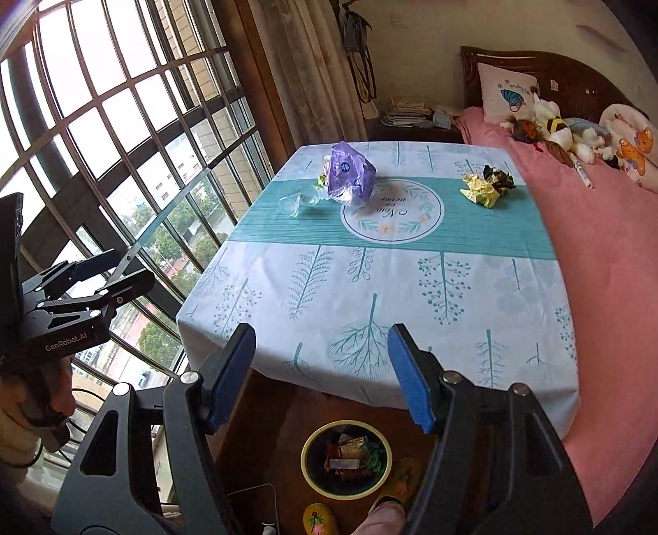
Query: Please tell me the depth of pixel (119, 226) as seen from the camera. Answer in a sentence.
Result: Pixel (119, 226) is at a depth of 50.1 cm.
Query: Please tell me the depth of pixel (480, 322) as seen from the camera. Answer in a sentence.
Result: Pixel (480, 322) is at a depth of 28.6 cm.
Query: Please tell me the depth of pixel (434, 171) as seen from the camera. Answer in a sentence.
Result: Pixel (434, 171) is at a depth of 54.2 cm.
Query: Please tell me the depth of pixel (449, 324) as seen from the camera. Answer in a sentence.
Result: Pixel (449, 324) is at a depth of 29.8 cm.
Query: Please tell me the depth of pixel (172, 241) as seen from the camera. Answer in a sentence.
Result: Pixel (172, 241) is at a depth of 69.1 cm.
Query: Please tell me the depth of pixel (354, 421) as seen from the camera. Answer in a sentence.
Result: Pixel (354, 421) is at a depth of 56.7 cm.
